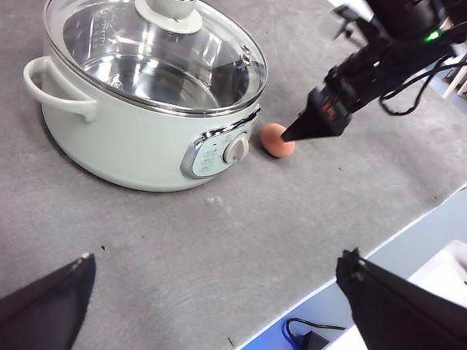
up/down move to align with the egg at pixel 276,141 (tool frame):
4 centimetres down.
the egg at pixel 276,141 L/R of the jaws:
Right.
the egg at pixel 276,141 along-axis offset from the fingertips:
41 centimetres.
